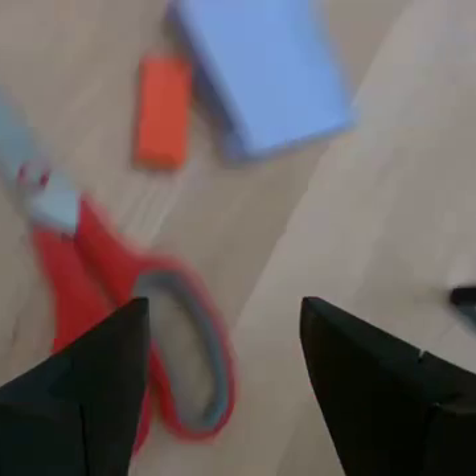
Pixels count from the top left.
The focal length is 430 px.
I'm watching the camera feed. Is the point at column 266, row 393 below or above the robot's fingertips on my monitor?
below
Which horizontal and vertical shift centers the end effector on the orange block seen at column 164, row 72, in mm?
left by 18 millimeters; up by 59 millimeters
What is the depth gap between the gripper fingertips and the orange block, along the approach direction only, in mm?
98 millimeters
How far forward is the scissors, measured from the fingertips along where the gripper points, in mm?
49 millimeters
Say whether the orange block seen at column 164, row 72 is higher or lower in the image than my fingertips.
higher
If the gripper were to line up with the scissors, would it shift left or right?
left
